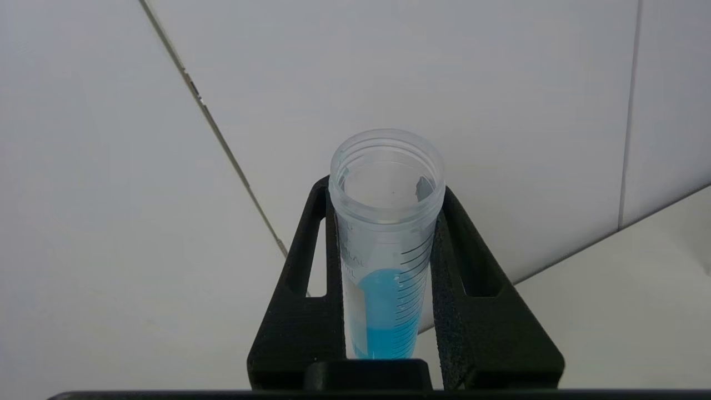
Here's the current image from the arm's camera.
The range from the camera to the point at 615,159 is 40.2 cm.
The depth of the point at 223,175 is 29.3 cm.
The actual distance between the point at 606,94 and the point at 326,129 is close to 28.6 cm.
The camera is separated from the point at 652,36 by 33.6 cm.
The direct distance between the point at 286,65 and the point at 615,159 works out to 37.7 cm.
